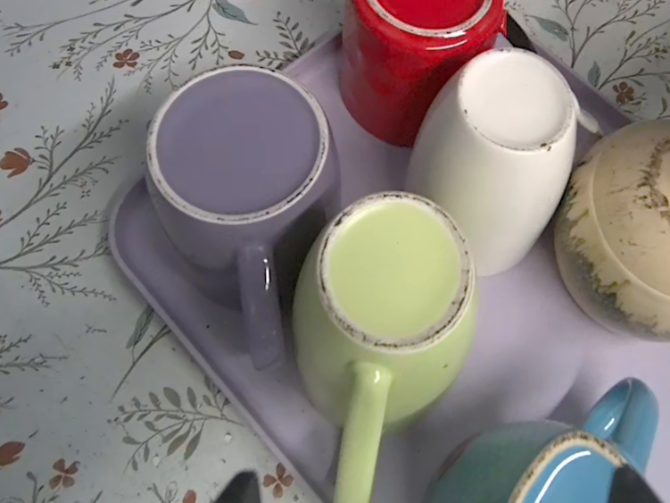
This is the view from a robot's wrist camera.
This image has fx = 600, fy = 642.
The vector from the surface at (x=661, y=364) to the surface at (x=85, y=399) has a length of 0.287 m.
Checking the surface at (x=85, y=399) against the surface at (x=111, y=87), the one with less depth is the surface at (x=85, y=399).
The camera's distance to the surface at (x=661, y=364) comes out to 0.308 m.
Seen from the camera, of the surface at (x=519, y=167) and the surface at (x=110, y=489) the further one is the surface at (x=110, y=489).
A string stretched from the surface at (x=347, y=50) to the surface at (x=110, y=489) would measure 0.225 m.
Measured from the camera, the surface at (x=44, y=222) is 0.344 m away.
